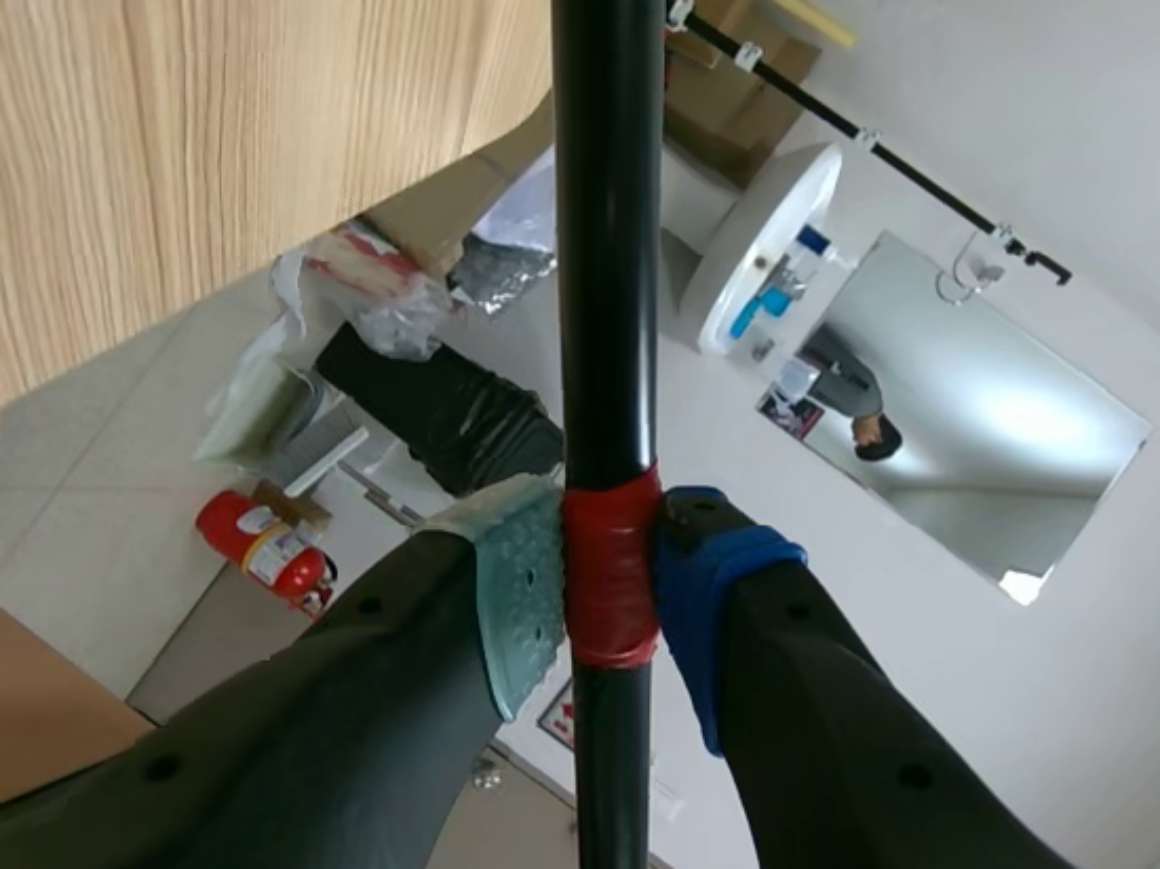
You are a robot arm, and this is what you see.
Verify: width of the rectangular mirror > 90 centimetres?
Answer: no
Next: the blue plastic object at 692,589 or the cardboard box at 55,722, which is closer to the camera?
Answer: the blue plastic object
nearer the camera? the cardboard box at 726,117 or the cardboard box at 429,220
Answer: the cardboard box at 429,220
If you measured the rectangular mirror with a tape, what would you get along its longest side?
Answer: 89.7 centimetres
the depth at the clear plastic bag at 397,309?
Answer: 176.5 centimetres
